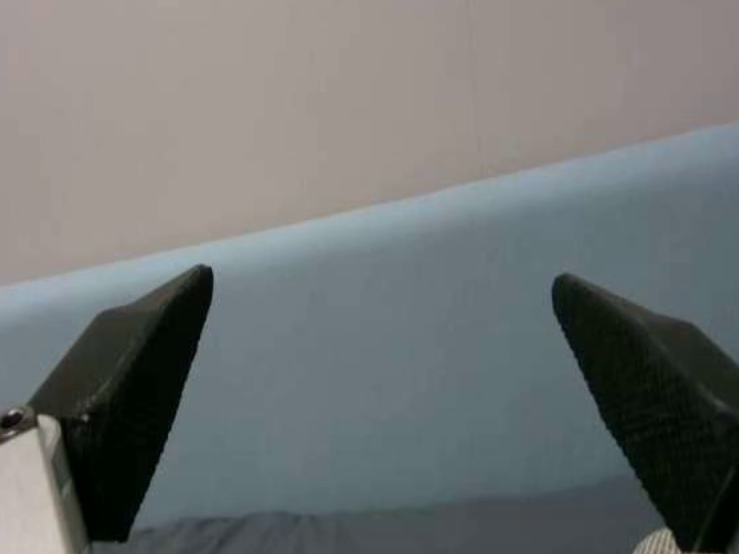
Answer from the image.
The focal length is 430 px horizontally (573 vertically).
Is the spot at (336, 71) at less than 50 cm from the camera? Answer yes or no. no
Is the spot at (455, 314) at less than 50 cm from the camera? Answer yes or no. no
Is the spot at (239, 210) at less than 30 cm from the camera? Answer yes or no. no
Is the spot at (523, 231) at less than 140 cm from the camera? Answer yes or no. yes
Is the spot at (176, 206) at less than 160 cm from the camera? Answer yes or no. yes
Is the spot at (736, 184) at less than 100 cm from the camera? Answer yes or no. yes
